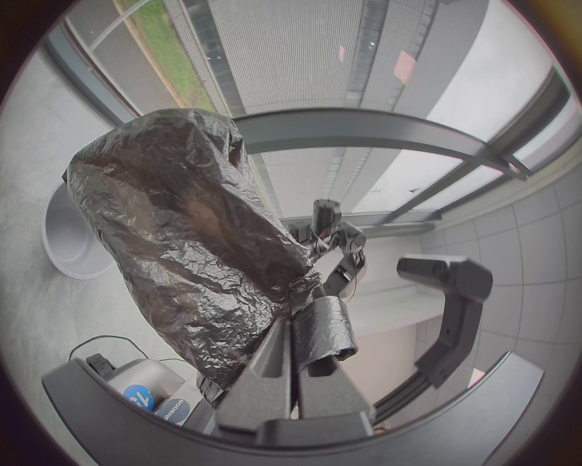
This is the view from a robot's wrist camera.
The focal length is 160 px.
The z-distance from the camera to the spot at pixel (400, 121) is 20.7in.
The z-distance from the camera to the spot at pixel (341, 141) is 21.3in.
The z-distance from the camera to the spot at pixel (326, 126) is 20.5in.
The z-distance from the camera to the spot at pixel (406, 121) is 20.7in.
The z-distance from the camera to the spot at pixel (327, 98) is 19.5in.
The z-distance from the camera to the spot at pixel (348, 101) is 19.9in.
